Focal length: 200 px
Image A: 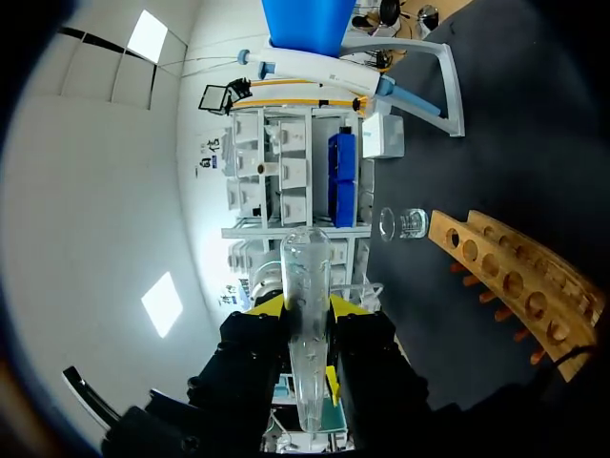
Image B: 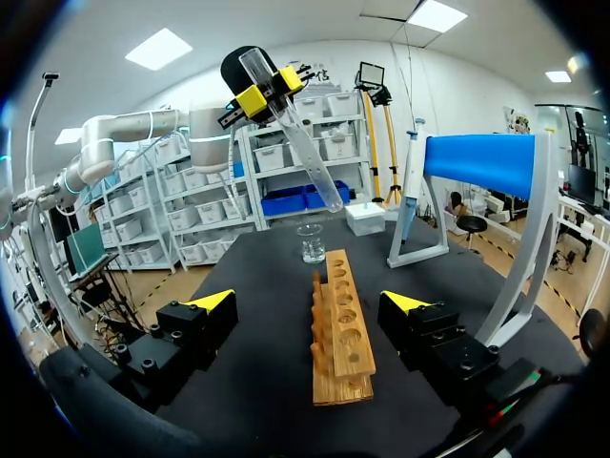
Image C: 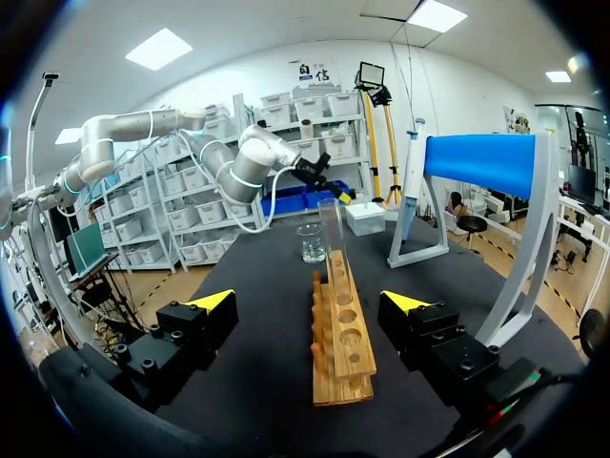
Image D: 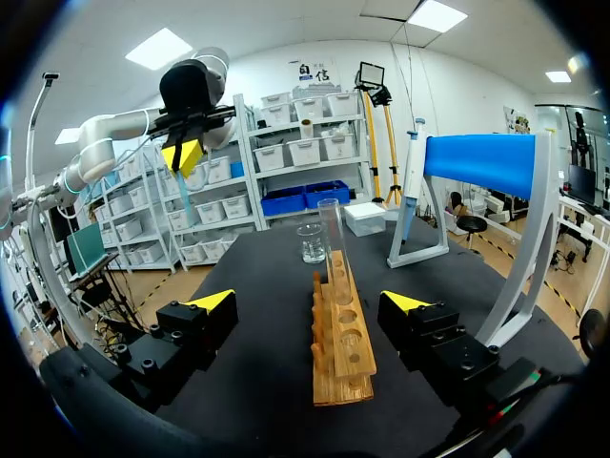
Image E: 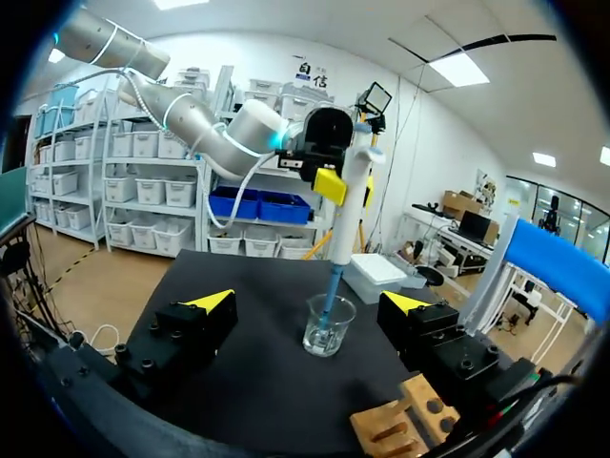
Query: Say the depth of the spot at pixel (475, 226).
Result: Around 1.53 m.
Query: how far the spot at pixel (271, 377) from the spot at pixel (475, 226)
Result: Somewhere around 2.19 m.
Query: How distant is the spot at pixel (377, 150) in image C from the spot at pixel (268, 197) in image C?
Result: Roughly 1.42 m in a straight line.
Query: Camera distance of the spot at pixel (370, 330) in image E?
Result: Roughly 0.32 m.
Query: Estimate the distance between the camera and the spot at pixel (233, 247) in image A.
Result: It's roughly 2.06 m from the lens.
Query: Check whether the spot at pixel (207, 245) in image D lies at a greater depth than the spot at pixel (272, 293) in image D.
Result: Yes
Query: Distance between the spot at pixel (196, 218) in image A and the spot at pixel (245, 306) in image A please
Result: About 1.49 m.
